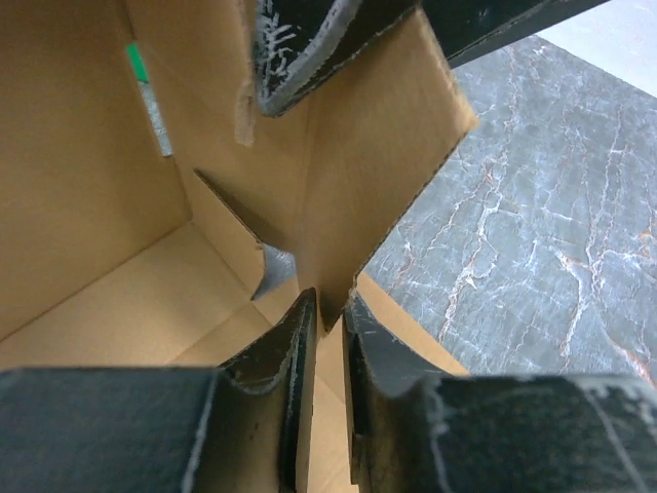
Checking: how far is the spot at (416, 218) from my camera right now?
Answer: 0.277 m
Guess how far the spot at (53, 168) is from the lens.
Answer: 0.153 m
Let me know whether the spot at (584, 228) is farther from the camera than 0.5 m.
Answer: no
